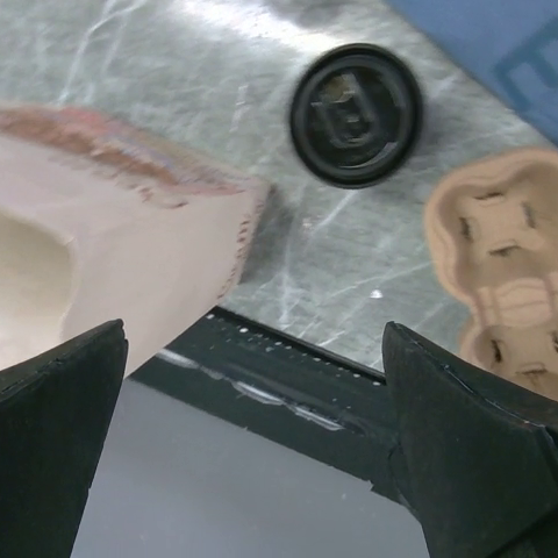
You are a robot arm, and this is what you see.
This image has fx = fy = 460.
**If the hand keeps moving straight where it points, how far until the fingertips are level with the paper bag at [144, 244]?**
About 8.8 centimeters along the axis.

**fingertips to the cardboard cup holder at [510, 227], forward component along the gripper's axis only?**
Approximately 17.2 centimeters.

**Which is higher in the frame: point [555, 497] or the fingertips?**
In the frame, the fingertips appear higher than point [555, 497].

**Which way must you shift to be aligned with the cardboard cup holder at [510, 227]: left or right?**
Right, as far as I can tell.

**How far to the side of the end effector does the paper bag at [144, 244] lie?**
6.2 centimeters left, more or less.

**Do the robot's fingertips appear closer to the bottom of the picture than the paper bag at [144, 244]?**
Yes.

